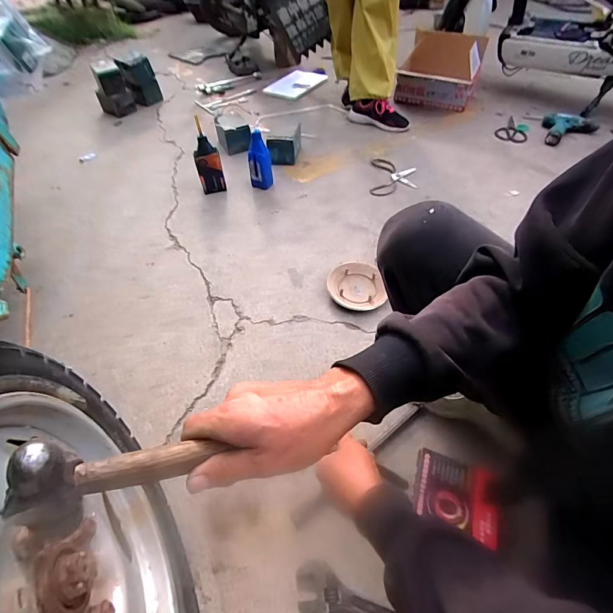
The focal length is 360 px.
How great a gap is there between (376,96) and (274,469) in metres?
1.46

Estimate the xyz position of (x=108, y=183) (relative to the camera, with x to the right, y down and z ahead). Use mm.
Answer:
(-693, -433, 1215)

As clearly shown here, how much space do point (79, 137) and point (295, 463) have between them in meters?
1.73

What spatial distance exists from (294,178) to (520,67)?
123.7 centimetres

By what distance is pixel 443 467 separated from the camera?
62.4cm

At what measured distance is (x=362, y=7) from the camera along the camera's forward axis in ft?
4.05

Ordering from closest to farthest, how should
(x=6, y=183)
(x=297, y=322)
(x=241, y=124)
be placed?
1. (x=6, y=183)
2. (x=297, y=322)
3. (x=241, y=124)

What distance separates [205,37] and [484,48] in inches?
66.65

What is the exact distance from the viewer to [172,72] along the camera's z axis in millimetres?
1918

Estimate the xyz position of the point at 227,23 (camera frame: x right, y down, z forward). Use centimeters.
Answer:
(-48.3, -173.4, 210.0)

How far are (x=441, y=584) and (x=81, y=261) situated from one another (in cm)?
108.3

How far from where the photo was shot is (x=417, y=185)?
114.7 cm

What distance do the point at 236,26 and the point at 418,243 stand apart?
7.509ft

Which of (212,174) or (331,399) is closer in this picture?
(331,399)

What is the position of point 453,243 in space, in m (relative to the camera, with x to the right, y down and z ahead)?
(0.178, -0.078, 0.443)

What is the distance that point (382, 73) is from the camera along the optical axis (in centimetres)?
132.6

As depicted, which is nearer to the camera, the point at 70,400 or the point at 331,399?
the point at 331,399

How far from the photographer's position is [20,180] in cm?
118.0

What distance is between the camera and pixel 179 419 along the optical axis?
2.344ft

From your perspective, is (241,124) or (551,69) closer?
(241,124)

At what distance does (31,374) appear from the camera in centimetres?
35.1

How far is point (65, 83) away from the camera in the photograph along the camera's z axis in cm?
198.6

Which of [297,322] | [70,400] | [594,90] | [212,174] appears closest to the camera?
[70,400]
